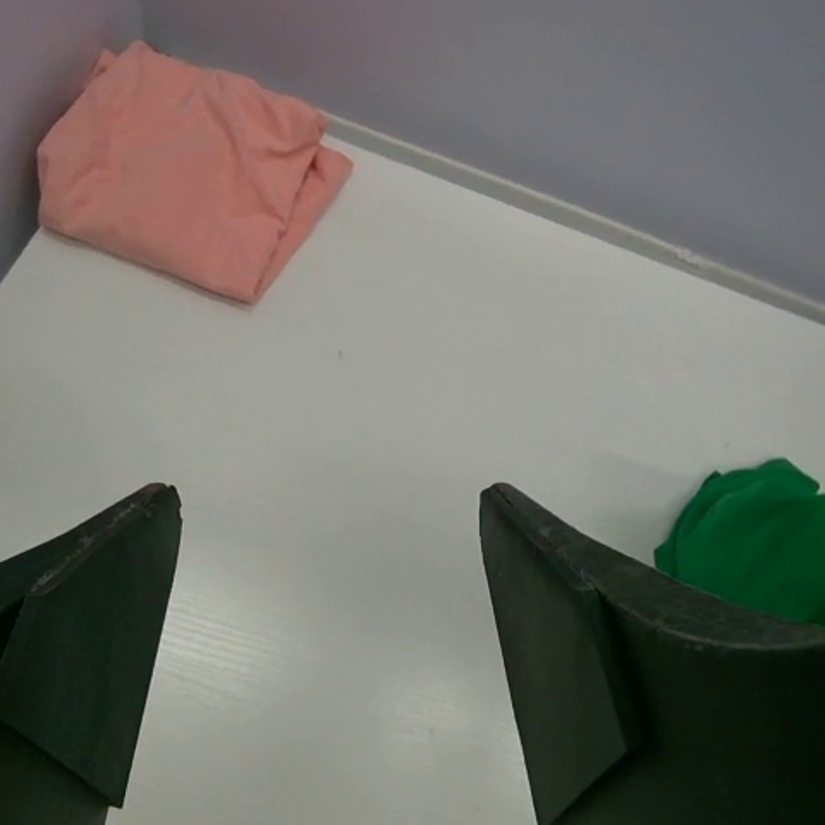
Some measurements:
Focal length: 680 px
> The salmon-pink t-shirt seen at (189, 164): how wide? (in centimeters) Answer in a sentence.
From the image, the width of the salmon-pink t-shirt seen at (189, 164) is estimated at 23.3 centimeters.
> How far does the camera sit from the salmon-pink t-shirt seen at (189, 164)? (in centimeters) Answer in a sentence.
From the viewpoint of this photo, the salmon-pink t-shirt seen at (189, 164) is 59.1 centimeters away.
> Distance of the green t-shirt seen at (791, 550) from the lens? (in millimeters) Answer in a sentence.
The range from the camera to the green t-shirt seen at (791, 550) is 431 millimeters.
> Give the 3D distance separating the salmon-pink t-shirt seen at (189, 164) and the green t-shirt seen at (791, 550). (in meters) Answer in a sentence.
Measured point to point, the salmon-pink t-shirt seen at (189, 164) and the green t-shirt seen at (791, 550) are 0.553 meters apart.
